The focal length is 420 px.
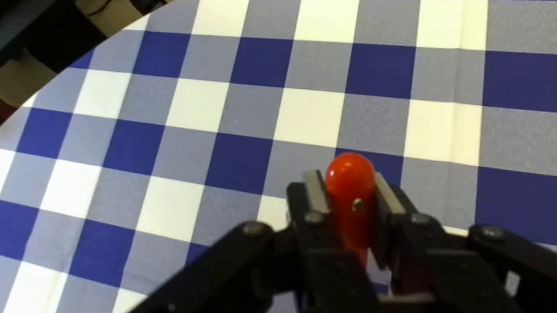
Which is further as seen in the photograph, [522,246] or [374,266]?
[374,266]

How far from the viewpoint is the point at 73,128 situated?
334 millimetres

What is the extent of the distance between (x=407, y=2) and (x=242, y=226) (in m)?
0.249

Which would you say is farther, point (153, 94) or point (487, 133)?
point (153, 94)

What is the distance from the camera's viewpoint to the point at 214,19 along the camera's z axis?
33.6 cm

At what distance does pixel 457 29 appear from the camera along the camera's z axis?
291 millimetres

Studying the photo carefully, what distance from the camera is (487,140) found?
0.266 m

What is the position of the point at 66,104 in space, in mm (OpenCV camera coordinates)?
(-178, -43, 342)

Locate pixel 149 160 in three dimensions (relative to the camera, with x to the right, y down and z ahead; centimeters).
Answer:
(-9.7, 0.3, 31.1)

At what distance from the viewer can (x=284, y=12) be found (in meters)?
0.324

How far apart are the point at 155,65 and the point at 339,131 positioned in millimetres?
160

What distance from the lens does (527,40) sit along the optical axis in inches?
11.01

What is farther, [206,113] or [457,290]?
[206,113]

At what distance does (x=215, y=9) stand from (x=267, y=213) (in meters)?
0.174

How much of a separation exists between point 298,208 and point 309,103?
0.544 feet

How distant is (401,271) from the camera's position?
132 mm

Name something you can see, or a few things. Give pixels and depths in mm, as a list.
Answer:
- spoon (351,176): 153 mm

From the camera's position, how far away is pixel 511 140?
0.864ft
